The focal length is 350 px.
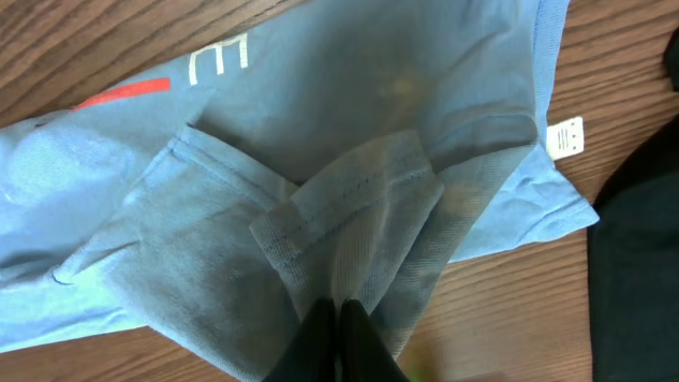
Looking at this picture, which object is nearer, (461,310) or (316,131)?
(316,131)

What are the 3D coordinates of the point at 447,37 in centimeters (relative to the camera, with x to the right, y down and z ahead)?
(5.8, -8.3, 18.6)

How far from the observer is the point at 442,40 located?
0.187 metres

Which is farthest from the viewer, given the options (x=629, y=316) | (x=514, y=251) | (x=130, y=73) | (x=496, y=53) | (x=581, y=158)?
(x=629, y=316)

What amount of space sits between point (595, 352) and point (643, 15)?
11.83 inches

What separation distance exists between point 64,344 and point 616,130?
495 mm

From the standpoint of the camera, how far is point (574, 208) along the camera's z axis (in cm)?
23.4

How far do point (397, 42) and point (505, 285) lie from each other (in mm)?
217

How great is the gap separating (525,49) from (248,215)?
0.610 feet

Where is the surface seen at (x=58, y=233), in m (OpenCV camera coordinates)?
(-0.202, 0.030, 0.247)

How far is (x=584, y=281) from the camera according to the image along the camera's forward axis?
0.943 feet

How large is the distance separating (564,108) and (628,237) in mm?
120

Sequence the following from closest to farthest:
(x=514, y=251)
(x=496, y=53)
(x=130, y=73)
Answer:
(x=496, y=53) < (x=130, y=73) < (x=514, y=251)

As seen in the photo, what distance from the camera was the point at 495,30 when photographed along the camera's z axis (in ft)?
0.591

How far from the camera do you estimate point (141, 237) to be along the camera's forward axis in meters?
0.236

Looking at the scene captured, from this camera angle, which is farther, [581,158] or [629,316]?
[629,316]

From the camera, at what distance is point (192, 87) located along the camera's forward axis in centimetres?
20.4

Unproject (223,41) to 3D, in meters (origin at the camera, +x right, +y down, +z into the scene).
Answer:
(-0.065, -0.084, 0.193)

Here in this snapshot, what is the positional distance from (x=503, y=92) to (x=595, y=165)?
0.103 m

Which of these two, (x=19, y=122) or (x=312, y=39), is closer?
(x=312, y=39)

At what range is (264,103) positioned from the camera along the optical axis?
208 millimetres

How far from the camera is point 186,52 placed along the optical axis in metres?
0.196

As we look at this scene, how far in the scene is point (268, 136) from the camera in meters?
0.217
